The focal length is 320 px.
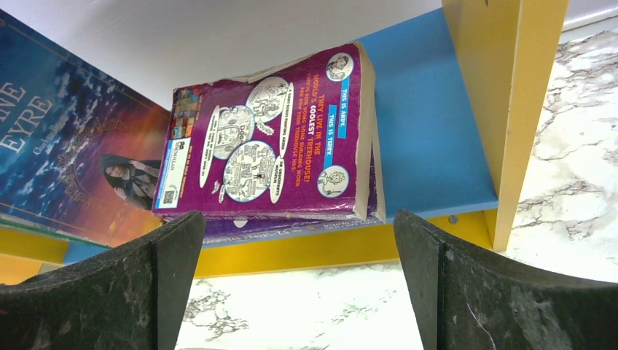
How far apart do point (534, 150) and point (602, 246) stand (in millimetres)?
109

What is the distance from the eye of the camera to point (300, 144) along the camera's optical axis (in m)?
0.23

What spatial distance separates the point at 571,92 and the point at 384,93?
23.3cm

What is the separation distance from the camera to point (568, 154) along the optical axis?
0.32m

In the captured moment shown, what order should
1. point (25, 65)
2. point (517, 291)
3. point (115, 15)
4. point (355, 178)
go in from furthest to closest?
point (115, 15)
point (25, 65)
point (355, 178)
point (517, 291)

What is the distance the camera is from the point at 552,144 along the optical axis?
33.3 cm

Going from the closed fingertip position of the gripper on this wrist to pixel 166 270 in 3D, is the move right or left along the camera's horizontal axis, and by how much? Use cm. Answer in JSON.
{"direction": "left", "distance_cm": 4.4}

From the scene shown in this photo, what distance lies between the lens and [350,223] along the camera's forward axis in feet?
0.77

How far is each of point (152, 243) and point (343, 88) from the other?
176mm

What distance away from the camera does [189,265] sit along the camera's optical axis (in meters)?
0.13

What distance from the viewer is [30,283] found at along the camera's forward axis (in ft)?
0.23

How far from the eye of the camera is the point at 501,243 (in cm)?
29.2

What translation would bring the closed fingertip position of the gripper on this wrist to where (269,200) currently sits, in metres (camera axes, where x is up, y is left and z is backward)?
(0.001, 0.024, -0.083)

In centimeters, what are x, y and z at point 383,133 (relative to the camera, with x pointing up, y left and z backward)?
(3.6, -6.1, -26.6)

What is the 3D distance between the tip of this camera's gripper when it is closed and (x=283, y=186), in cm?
8.3

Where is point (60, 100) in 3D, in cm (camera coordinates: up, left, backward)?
(6.8, 22.2, -27.7)

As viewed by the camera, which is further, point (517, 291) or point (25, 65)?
point (25, 65)

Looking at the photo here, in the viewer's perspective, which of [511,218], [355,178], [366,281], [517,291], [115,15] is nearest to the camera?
[517,291]

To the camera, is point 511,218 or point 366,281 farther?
point 366,281

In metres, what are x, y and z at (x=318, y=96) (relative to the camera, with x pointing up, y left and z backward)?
(0.062, -0.006, -0.242)

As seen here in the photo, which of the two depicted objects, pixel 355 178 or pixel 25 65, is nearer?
pixel 355 178

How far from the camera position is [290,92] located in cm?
25.6

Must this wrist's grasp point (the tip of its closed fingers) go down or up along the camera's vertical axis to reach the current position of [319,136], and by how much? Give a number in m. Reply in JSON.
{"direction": "up", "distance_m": 0.048}

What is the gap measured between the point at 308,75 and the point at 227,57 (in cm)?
27.7

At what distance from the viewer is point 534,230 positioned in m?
0.31

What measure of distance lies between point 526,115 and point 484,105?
0.06 m
